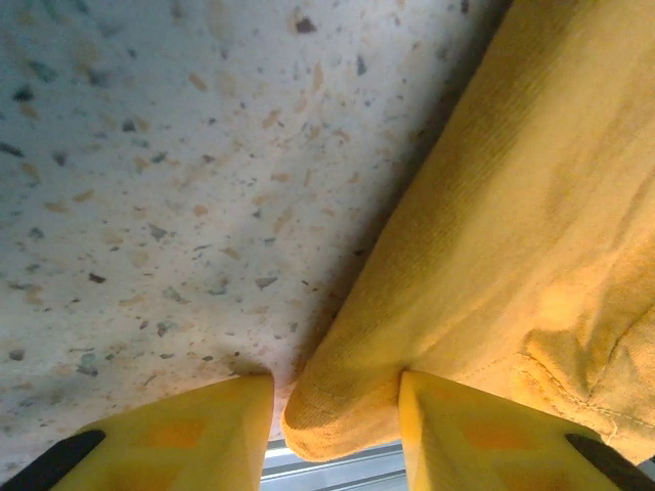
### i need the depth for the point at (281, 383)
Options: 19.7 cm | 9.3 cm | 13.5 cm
9.3 cm

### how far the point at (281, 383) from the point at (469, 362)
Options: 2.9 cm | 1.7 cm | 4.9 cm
4.9 cm

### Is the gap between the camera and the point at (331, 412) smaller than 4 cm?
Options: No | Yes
No

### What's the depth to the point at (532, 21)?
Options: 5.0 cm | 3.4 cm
5.0 cm

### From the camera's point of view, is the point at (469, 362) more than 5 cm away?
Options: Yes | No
Yes

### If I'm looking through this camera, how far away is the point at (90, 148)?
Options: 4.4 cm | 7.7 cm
4.4 cm

